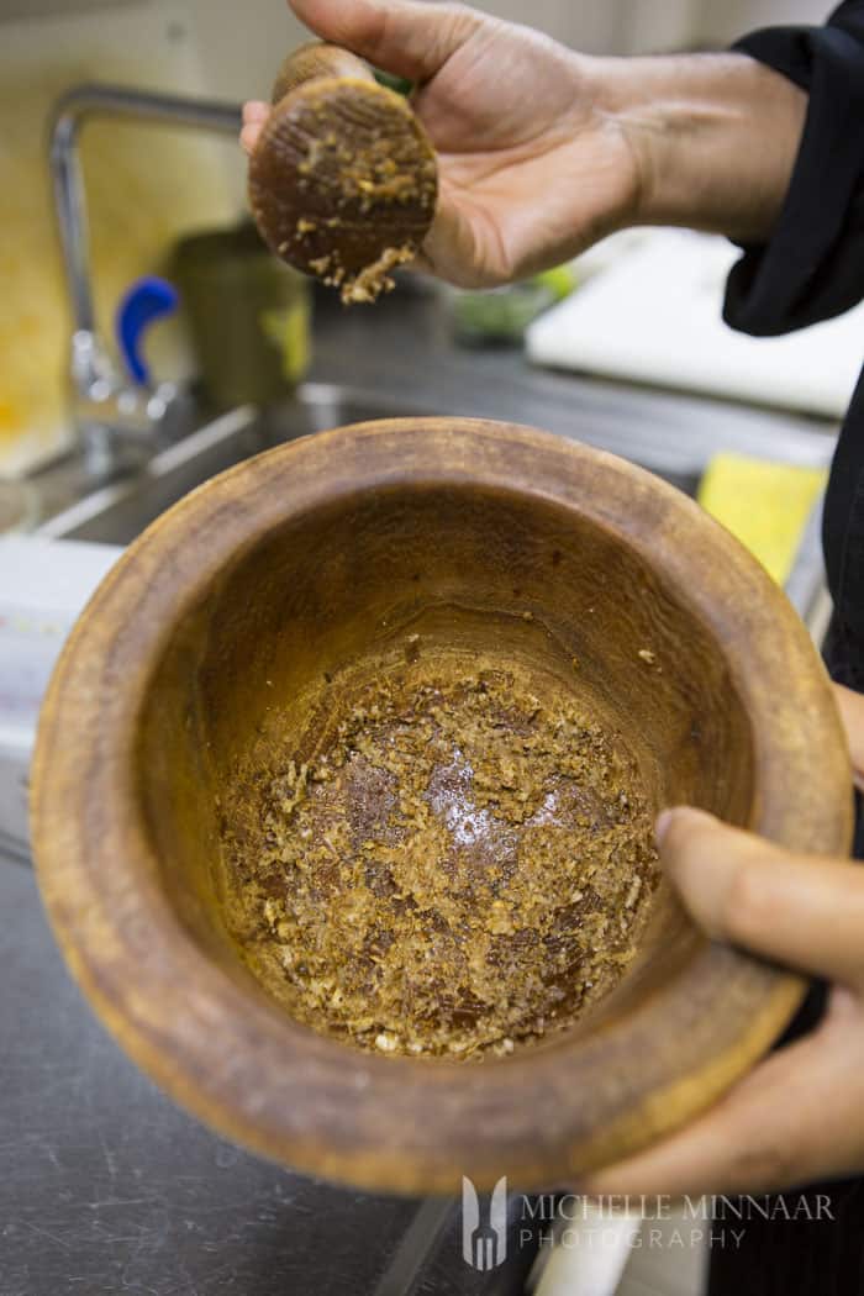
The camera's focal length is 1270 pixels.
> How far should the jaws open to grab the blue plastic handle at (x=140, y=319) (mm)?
~30 mm.
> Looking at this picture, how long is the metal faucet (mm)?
~222 mm.
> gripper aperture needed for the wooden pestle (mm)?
~59 mm.
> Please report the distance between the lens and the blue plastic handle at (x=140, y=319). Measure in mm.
~718 mm.
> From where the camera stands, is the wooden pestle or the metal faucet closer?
The wooden pestle.
